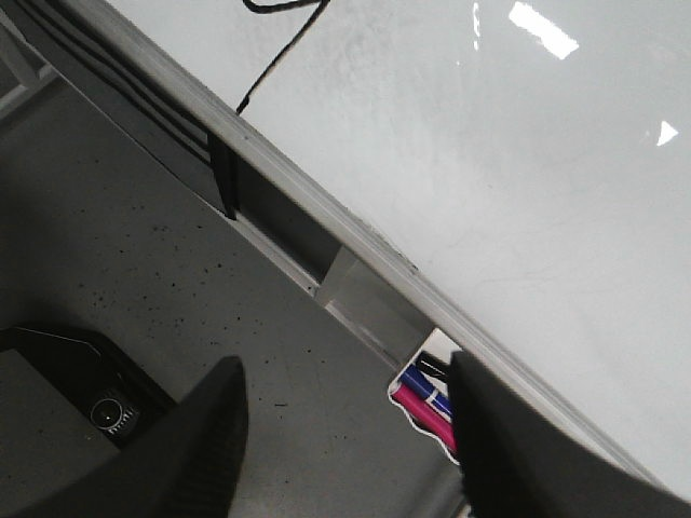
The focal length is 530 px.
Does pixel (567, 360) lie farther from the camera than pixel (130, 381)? no
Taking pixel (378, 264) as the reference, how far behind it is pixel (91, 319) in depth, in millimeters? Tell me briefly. Measured from the camera, pixel (91, 319) sits behind pixel (378, 264) by 755 mm.
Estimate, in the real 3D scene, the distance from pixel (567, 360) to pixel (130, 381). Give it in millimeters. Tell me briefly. The vector from pixel (567, 360) to pixel (130, 381) has a length of 868 mm.
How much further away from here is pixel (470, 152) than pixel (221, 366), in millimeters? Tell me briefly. Compared with pixel (221, 366), pixel (470, 152) is farther from the lens by 174 mm.
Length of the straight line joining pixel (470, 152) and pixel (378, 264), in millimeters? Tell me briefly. The vector from pixel (470, 152) to pixel (378, 264) has a length of 89 mm.
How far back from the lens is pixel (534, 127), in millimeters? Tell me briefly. The distance between the lens and pixel (534, 127) is 261 mm.
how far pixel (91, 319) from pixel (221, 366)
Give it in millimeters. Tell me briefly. A straight line from pixel (91, 319) to pixel (221, 366) would be 1103 mm long.
